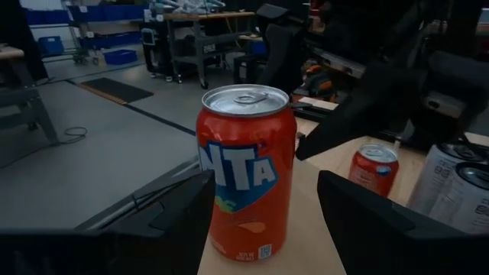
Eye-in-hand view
Along the line the hand is pointing, how far ahead of the fingertips does the red can at (374, 168) lie in centimeters?

23.0

From the tips of the fingers, how far forward along the approach axis is the white can at (448, 153) in centimeters?

19.4

Question for the scene: gripper goes 2 centimeters ahead in its facing direction — is the orange aluminium can at (247, 125) still beyond it? Write 1 for yes and 0 for no.

1

hand lined up w/ the orange aluminium can at (247, 125) to within 3 centimeters? Write 1 for yes and 0 for no.

1

Should the TCP slide left or right to align with the red can at (374, 168)?

right

